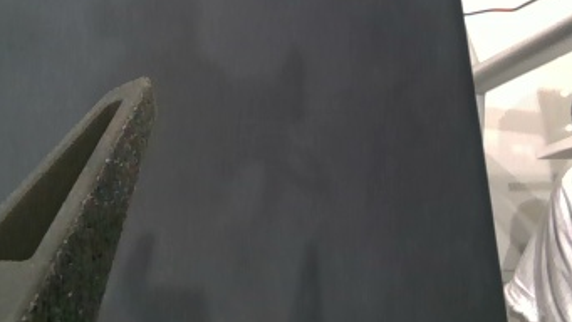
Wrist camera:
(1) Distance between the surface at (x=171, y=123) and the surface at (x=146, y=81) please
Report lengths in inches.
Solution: 9.3 inches
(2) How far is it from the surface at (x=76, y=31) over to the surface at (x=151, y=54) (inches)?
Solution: 1.9 inches
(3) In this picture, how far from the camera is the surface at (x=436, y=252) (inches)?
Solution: 15.0 inches
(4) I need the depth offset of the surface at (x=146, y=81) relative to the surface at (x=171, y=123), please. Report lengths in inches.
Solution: -9.1 inches
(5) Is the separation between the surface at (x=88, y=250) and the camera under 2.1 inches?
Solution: no
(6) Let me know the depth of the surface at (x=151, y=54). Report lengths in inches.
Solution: 13.9 inches
